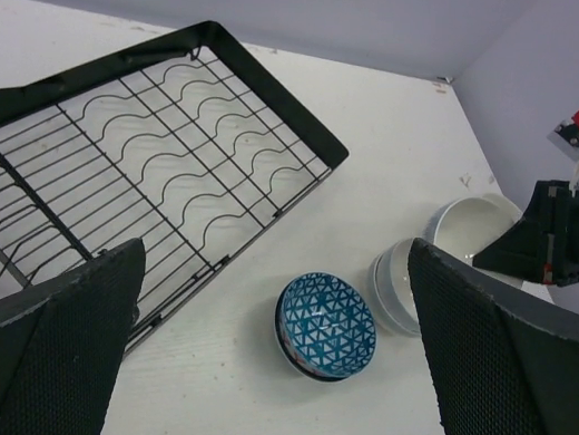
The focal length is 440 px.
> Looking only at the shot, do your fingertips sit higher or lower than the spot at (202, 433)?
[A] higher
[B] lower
A
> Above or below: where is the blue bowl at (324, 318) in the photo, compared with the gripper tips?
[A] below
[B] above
A
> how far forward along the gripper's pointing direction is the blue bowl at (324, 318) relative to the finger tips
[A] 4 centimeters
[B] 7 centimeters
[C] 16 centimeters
C
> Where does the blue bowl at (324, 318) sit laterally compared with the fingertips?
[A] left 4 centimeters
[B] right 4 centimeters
B
